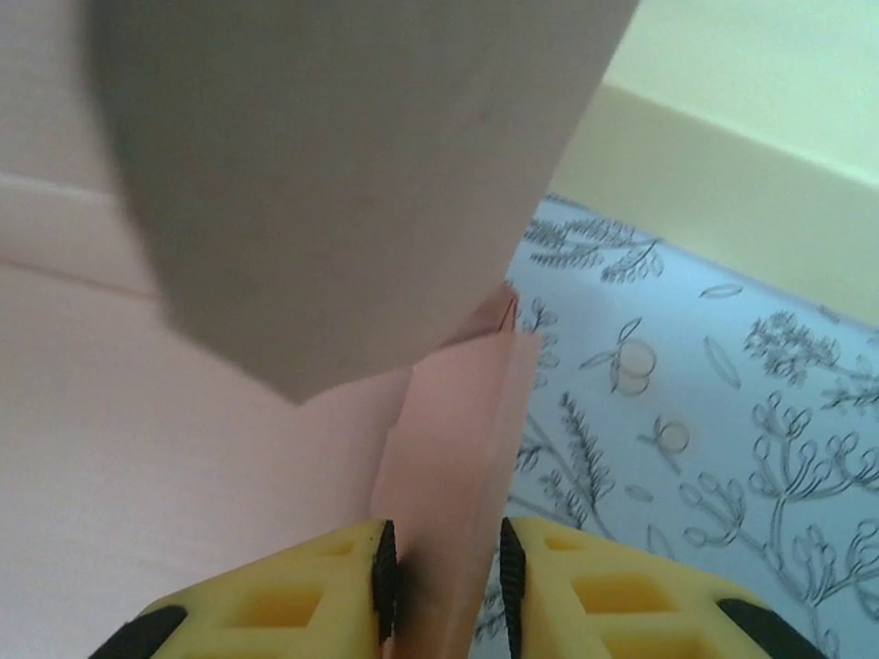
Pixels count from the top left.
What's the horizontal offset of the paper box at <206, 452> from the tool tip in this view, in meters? 0.054 meters left.
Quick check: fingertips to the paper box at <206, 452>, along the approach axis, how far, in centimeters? 2.8 centimeters.
